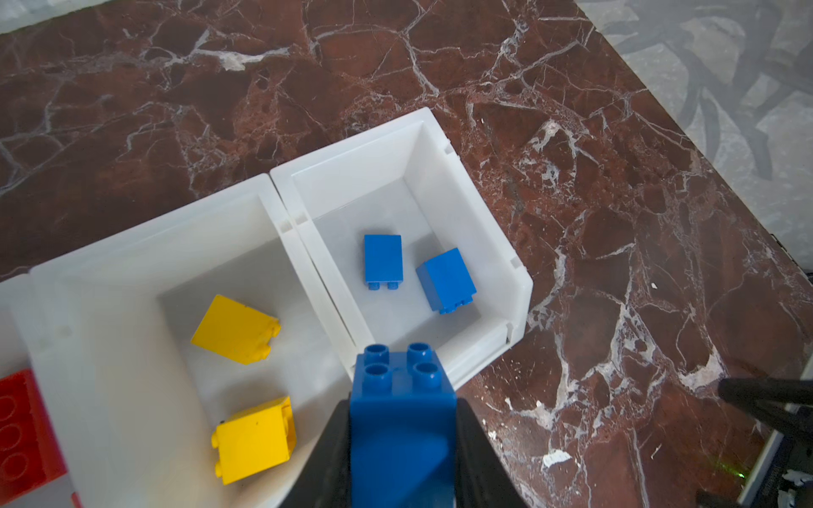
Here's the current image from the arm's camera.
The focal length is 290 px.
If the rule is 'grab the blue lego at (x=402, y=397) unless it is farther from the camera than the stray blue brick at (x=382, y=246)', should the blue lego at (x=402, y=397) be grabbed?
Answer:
Yes
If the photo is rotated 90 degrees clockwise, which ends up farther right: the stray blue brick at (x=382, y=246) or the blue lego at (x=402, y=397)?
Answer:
The stray blue brick
